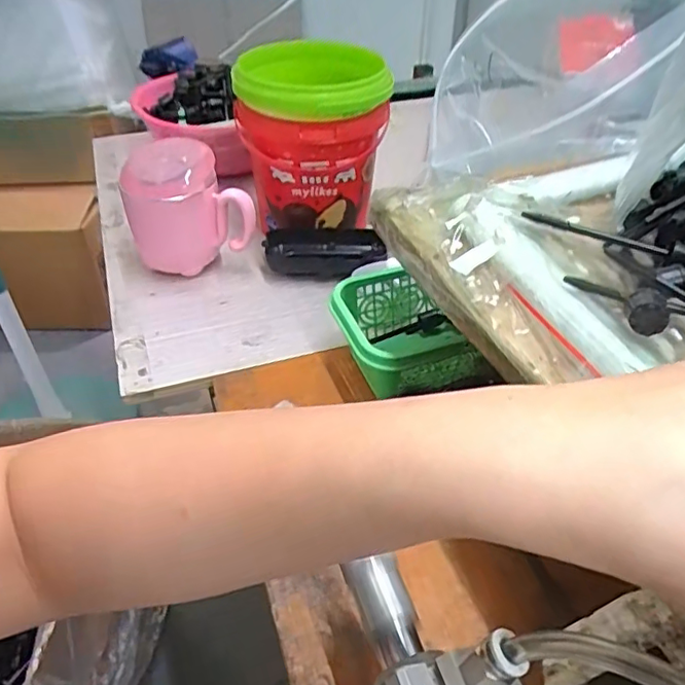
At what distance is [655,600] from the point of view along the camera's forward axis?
0.837ft

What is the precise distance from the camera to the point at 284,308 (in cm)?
50.0

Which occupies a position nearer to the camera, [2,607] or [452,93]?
[2,607]

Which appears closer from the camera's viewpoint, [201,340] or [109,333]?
[201,340]

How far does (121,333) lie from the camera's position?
1.529 feet

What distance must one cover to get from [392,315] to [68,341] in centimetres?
131.7

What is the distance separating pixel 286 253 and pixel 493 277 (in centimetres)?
29.0

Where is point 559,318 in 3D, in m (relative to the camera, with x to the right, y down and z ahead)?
(0.093, -0.010, 0.257)

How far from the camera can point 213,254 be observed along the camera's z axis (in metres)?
0.535

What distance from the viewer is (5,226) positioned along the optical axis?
4.967ft

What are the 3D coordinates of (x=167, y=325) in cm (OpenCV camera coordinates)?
(-14.2, -1.4, 48.4)

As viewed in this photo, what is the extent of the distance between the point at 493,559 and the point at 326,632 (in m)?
0.098

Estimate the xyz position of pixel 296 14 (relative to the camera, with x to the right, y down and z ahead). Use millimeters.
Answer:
(-99, -708, 1291)

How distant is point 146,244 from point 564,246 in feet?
1.190

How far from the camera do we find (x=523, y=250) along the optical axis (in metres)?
0.289

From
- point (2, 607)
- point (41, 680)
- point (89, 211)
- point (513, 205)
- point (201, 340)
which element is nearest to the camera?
point (2, 607)

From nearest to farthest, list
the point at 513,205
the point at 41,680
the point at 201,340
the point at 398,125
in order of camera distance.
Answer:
the point at 513,205
the point at 201,340
the point at 41,680
the point at 398,125

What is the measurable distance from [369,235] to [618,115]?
0.219 metres

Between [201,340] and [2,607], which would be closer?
[2,607]

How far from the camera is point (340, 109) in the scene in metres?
0.474

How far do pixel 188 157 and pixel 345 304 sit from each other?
17.8 cm

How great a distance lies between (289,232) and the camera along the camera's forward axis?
1.788 feet

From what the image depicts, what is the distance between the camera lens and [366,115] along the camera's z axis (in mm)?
488
